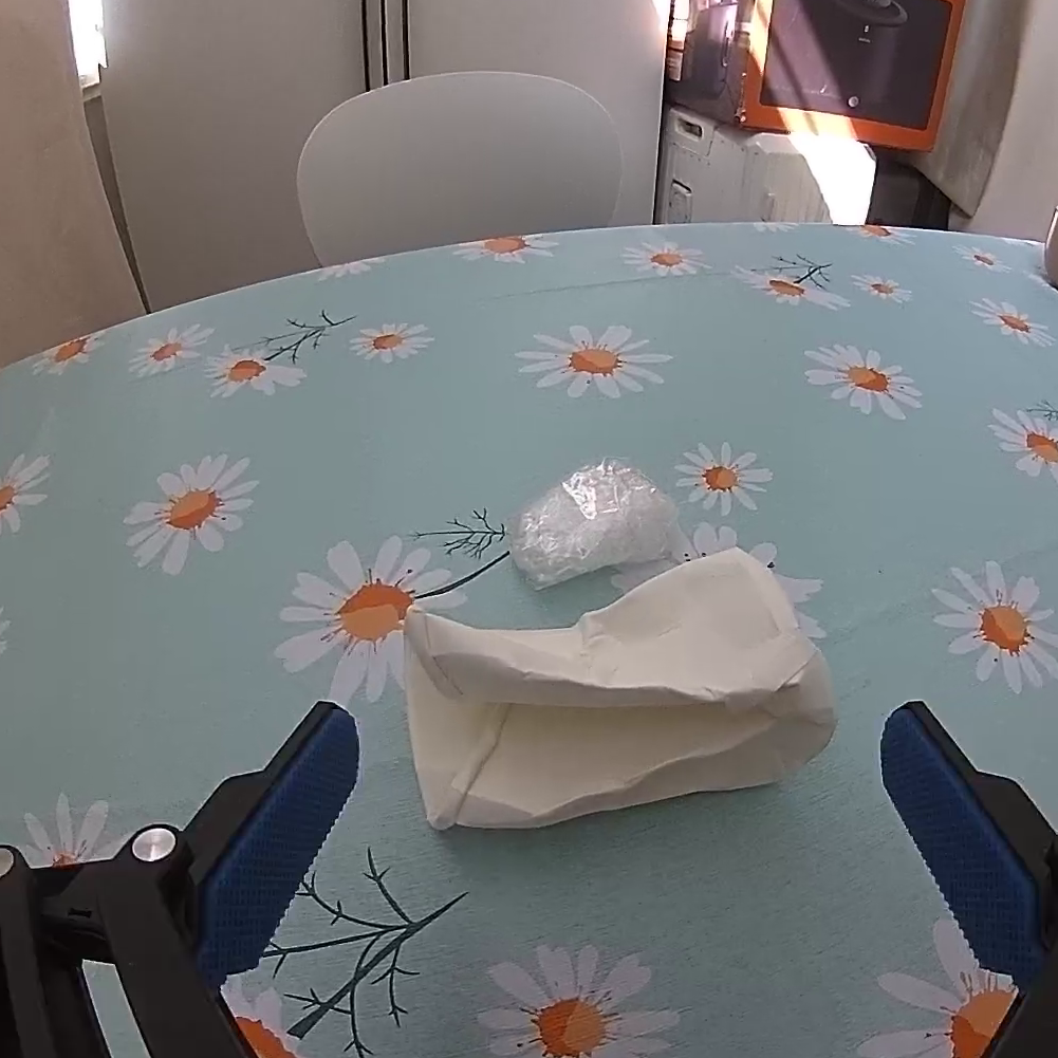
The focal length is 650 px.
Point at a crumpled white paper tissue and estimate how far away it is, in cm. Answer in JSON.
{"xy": [619, 695], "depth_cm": 12.6}
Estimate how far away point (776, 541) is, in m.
0.22
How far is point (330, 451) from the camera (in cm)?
24.0
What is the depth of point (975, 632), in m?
0.19
